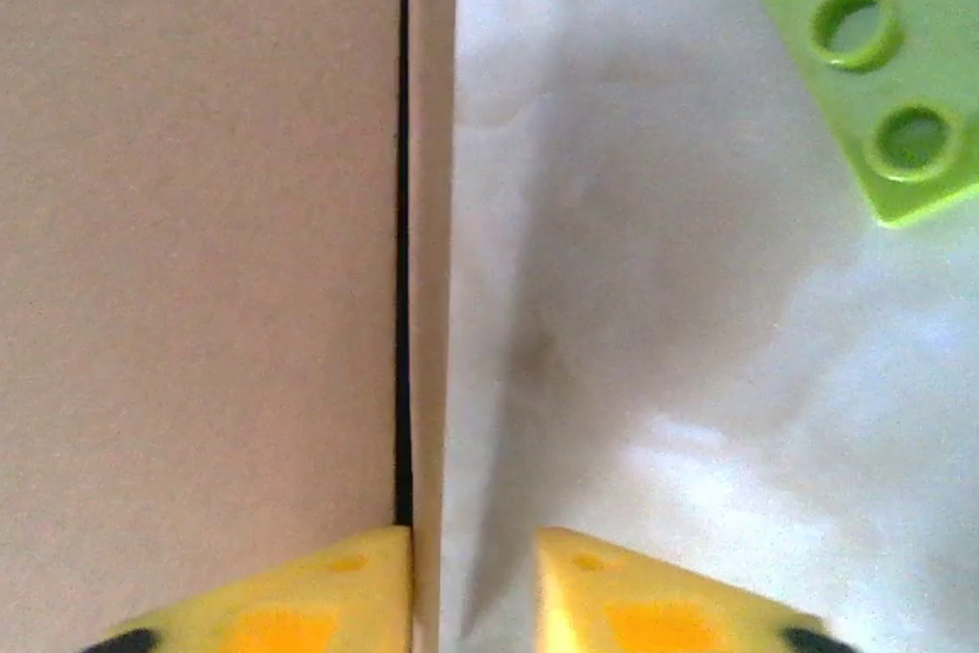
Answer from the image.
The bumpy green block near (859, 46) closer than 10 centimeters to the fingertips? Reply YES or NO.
YES

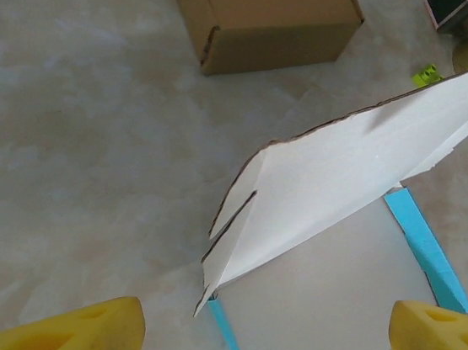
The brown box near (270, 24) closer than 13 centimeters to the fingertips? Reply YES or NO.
NO

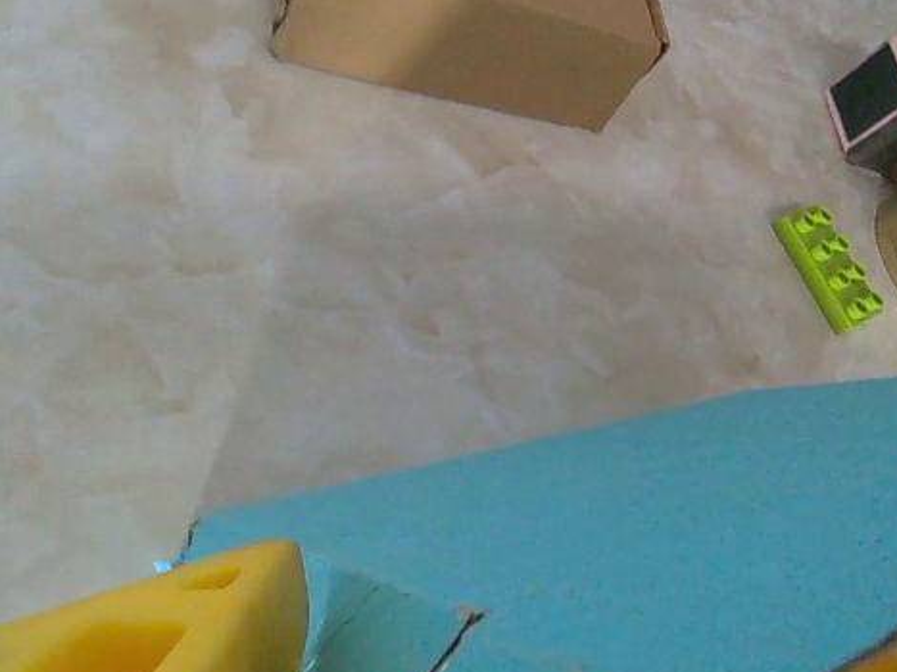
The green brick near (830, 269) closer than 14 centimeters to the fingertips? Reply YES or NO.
NO

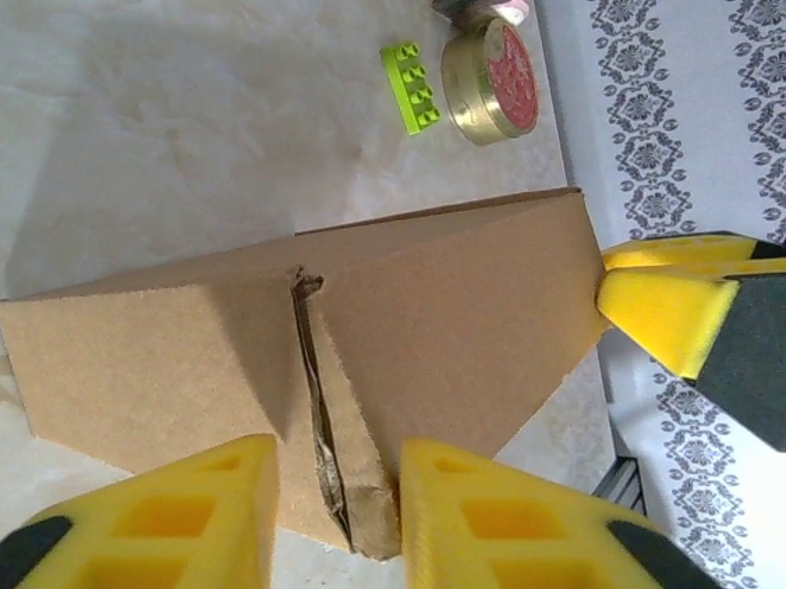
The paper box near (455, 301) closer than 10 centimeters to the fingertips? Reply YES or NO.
YES

